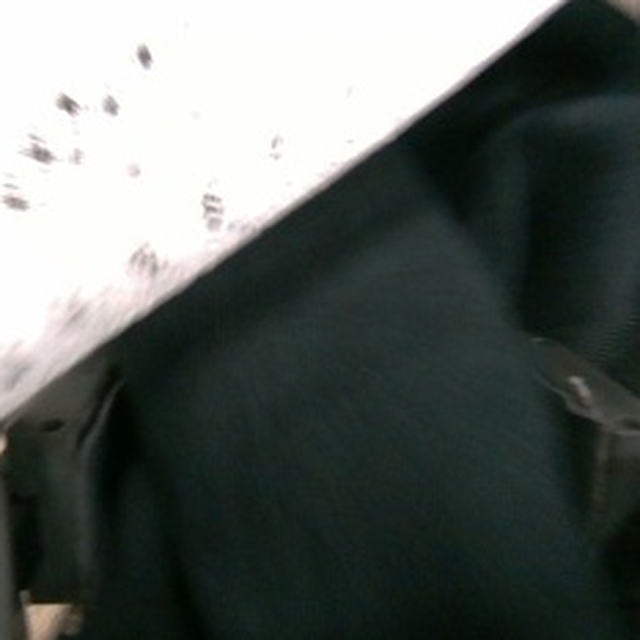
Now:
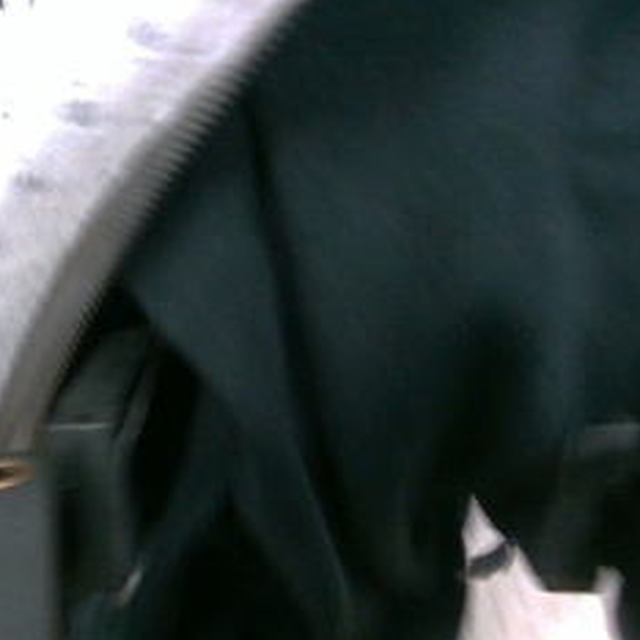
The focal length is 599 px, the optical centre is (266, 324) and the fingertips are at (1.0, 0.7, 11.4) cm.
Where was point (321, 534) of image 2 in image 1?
[242, 575]
